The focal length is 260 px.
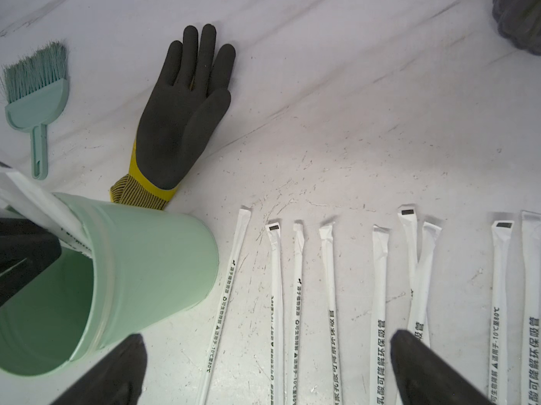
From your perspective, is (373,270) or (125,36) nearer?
(373,270)

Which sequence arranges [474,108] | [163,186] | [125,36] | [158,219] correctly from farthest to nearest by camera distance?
[125,36]
[163,186]
[474,108]
[158,219]

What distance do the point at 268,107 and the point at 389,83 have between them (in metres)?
0.131

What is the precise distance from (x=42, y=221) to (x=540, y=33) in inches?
15.89

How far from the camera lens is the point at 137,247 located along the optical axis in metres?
0.180

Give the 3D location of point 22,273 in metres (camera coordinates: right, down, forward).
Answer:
(-0.134, 0.036, 0.138)

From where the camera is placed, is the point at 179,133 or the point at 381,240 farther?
the point at 179,133

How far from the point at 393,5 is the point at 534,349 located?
1.073 feet

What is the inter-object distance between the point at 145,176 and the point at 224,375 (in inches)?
8.95

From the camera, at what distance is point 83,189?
0.354 m

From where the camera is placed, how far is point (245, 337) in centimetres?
27.6

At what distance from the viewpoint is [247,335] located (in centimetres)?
27.5

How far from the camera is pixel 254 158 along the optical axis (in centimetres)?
29.8

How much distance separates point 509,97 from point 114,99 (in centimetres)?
45.9

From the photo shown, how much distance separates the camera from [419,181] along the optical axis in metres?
0.254

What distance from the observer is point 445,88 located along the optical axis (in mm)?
259

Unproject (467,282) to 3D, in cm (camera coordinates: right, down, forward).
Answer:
(17.5, 6.6, 23.5)

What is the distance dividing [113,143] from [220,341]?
278 mm

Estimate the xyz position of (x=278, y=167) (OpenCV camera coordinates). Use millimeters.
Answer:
(8, -37, 290)

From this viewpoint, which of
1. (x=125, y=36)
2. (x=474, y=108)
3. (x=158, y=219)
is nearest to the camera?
(x=158, y=219)

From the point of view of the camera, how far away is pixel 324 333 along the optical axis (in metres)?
0.257

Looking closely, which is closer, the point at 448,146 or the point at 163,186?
the point at 448,146

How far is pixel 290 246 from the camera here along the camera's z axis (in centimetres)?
27.6
